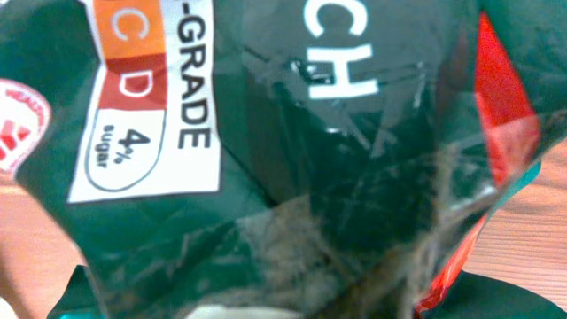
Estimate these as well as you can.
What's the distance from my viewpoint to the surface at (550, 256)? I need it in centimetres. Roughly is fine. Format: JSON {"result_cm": 20}
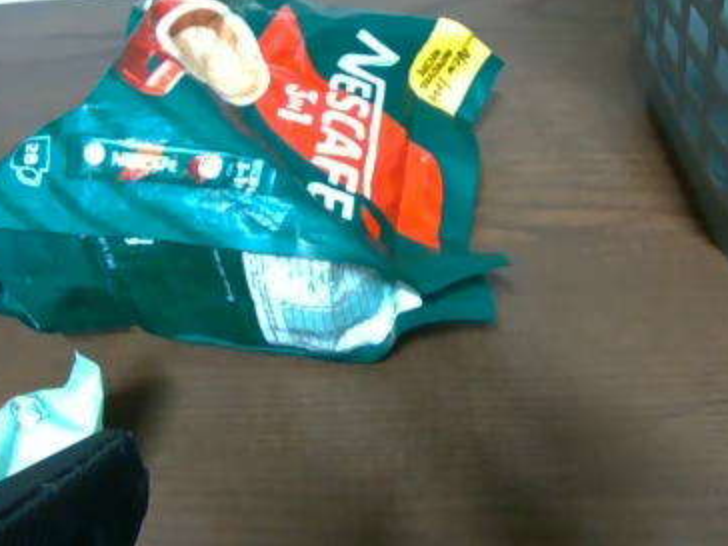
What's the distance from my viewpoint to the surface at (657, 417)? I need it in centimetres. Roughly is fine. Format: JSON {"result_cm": 24}
